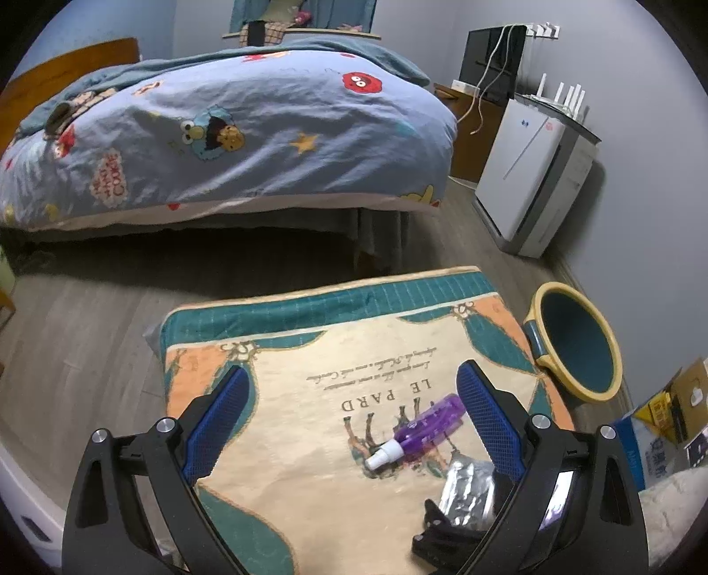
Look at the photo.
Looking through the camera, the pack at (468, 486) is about 22 cm away.
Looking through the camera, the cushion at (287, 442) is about 25 cm away.
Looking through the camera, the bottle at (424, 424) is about 25 cm away.
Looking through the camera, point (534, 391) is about 31 cm away.
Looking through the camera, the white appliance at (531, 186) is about 74 cm away.
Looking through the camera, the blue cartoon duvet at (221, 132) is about 42 cm away.
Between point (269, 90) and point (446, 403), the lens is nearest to point (446, 403).
